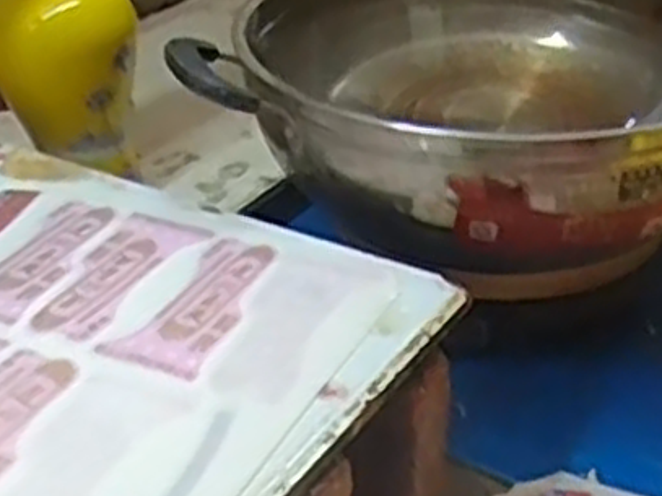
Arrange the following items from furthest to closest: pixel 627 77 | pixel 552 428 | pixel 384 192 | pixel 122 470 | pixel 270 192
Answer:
pixel 270 192 → pixel 627 77 → pixel 552 428 → pixel 384 192 → pixel 122 470

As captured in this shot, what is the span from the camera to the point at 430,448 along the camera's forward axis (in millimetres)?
556

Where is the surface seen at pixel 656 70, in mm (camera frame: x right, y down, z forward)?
(229, -125, 761)

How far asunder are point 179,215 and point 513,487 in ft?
0.806

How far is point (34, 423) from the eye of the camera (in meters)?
0.495

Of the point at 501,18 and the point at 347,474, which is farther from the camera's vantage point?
the point at 501,18

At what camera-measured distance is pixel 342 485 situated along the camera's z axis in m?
0.489

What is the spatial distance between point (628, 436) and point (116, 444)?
322mm

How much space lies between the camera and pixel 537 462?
0.650m

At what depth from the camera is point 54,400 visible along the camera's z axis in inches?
19.96

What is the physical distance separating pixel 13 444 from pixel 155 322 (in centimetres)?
9.5

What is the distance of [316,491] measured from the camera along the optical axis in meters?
0.475

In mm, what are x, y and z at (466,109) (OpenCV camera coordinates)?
(89, -91, 725)

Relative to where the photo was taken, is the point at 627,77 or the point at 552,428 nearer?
the point at 552,428

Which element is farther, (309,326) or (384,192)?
(384,192)

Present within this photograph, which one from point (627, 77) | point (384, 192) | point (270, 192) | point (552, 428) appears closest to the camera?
point (384, 192)

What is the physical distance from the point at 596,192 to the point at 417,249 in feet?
0.363

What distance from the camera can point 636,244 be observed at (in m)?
0.635

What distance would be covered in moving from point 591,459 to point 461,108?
241 millimetres

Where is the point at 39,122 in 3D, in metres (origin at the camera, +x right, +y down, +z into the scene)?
(-0.194, -0.084, 0.764)

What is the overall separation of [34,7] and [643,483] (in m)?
0.487

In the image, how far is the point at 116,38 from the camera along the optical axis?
0.762m

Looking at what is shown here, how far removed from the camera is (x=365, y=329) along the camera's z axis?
1.757ft
